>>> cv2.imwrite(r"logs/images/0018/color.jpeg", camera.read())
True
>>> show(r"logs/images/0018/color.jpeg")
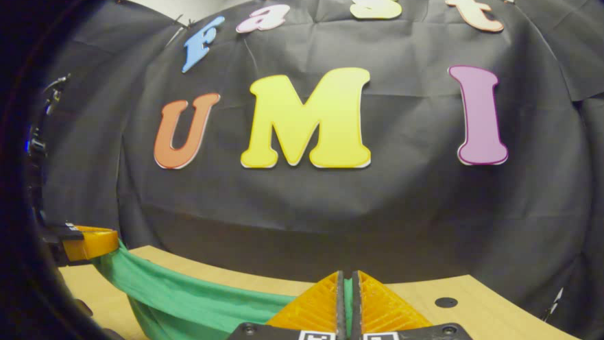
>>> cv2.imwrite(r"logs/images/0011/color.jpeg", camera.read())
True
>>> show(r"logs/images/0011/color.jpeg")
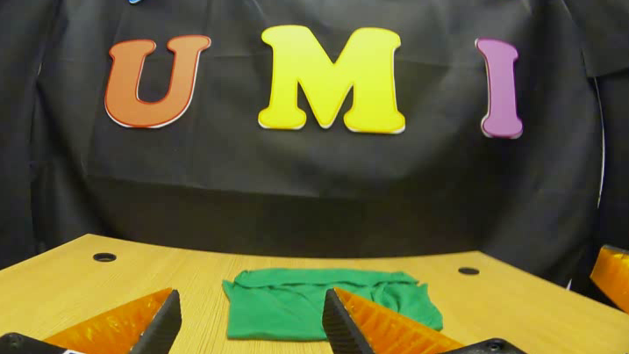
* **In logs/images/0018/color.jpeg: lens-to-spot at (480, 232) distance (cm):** 40.1
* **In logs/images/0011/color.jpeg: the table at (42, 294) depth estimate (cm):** 23.3
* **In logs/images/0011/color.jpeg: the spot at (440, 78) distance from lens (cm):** 71.5
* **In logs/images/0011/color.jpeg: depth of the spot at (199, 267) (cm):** 50.2
